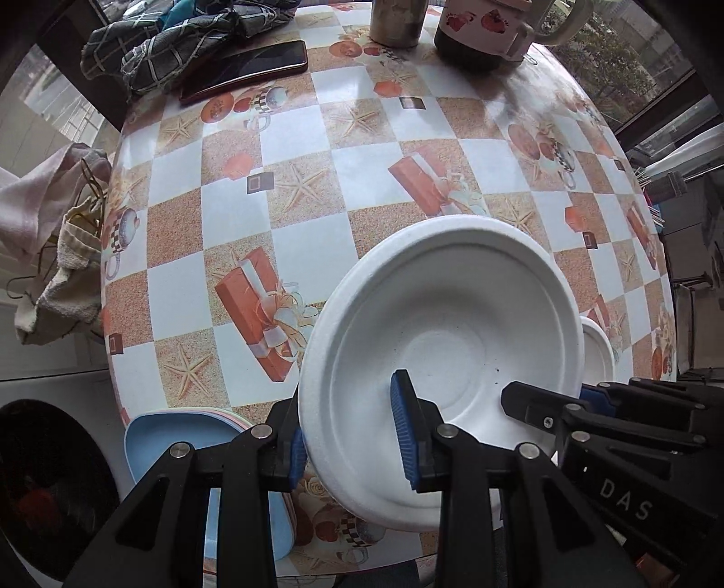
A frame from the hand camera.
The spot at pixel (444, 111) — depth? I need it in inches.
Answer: Maybe 9.1in.
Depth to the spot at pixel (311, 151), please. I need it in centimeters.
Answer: Somewhere near 22.1cm.
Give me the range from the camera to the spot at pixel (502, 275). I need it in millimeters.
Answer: I'd estimate 114mm.
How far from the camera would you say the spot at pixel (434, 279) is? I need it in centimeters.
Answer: It's about 12.0cm away.
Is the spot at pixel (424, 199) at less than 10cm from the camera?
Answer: No
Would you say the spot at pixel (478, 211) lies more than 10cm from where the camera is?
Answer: Yes
